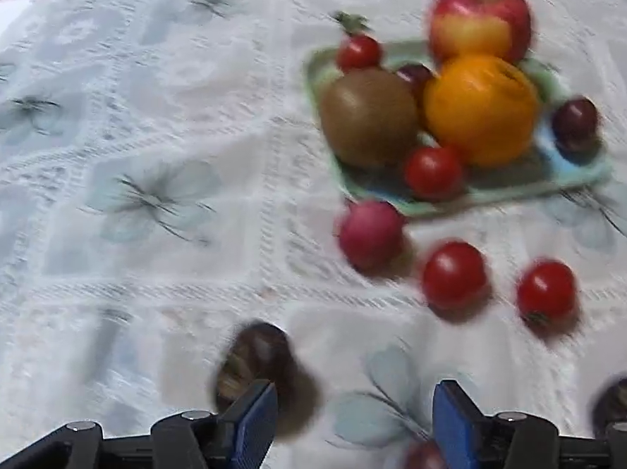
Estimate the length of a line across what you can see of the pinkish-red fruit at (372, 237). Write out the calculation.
Real size ≈ 3.4 cm
Endpoints: (337, 242), (405, 233)
Size in the image = sqrt((405 - 337)^2 + (242 - 233)^2) = 69 px
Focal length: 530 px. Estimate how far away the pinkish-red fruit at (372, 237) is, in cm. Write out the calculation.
Distance = focal length * real size / size in the image = 530 * 3.4 / 69 = 26.1 cm
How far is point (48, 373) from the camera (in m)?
0.212
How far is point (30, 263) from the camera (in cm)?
24.8
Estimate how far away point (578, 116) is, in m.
0.323
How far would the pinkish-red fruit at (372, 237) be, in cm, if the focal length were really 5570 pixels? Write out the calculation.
Distance = focal length * real size / size in the image = 5570 * 3.4 / 69 = 274.5 cm
